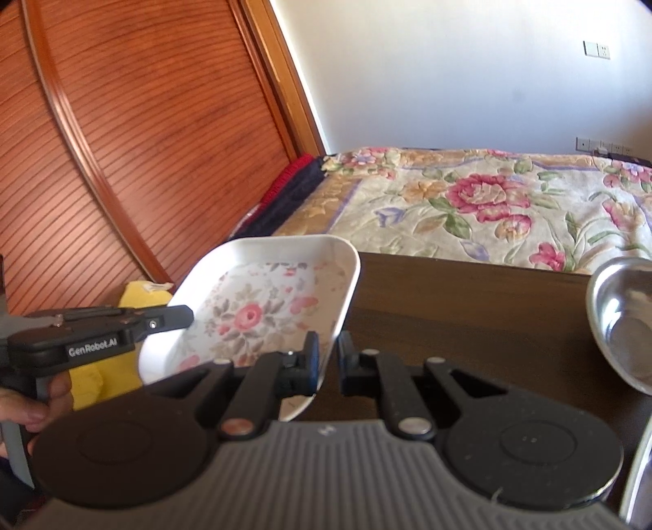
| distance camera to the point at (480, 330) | 0.7 ft |
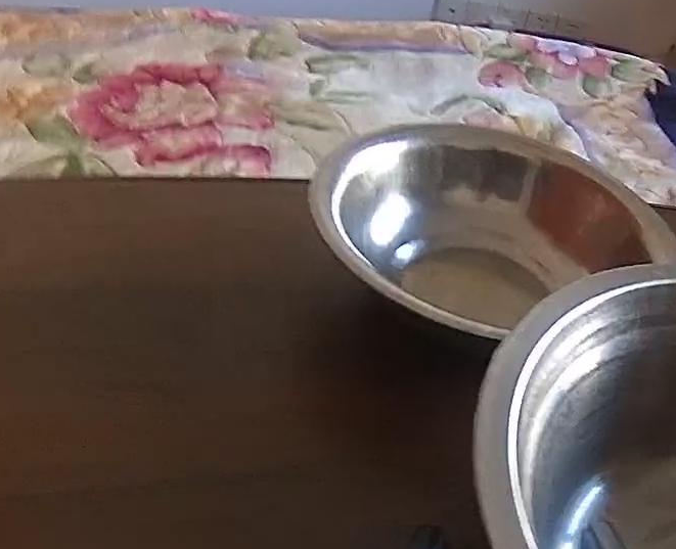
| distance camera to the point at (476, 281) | 1.0 ft |
